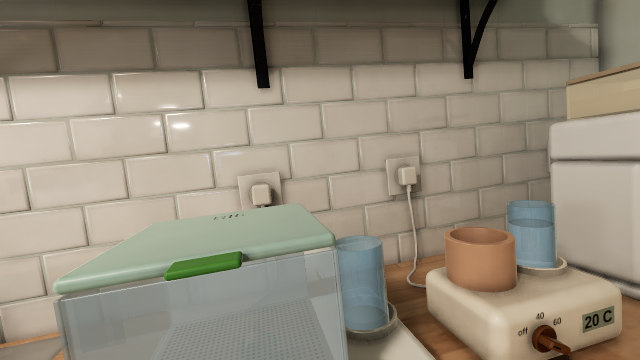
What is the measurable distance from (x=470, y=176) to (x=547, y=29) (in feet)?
1.413

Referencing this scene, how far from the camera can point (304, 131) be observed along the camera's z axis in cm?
57.0

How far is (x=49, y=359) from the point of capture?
0.411m

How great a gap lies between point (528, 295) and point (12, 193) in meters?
0.790

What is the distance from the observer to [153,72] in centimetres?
50.1

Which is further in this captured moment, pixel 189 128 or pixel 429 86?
pixel 429 86

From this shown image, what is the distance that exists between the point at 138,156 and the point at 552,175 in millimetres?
767

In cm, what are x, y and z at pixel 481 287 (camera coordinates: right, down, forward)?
(20.1, 13.4, 34.0)

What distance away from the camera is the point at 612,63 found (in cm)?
71.3

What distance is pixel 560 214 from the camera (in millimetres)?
499

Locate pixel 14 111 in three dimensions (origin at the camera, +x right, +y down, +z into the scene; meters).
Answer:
(-0.514, -0.115, 0.460)

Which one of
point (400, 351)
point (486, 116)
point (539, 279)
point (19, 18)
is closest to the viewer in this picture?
point (400, 351)

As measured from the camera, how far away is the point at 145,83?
49.9 centimetres

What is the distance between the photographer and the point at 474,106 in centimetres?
65.9

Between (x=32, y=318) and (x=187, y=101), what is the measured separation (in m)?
0.470

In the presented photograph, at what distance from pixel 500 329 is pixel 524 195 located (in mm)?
547

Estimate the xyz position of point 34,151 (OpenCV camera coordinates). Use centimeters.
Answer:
(-49.0, -4.9, 46.8)

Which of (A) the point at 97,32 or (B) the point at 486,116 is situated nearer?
(A) the point at 97,32

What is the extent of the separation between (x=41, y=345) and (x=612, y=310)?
2.704 feet

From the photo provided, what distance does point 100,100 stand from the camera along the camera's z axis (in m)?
0.485

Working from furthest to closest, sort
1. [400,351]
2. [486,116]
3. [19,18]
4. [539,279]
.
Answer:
[486,116] → [19,18] → [539,279] → [400,351]

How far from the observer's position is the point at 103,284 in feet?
0.618

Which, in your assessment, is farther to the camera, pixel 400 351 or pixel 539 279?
pixel 539 279
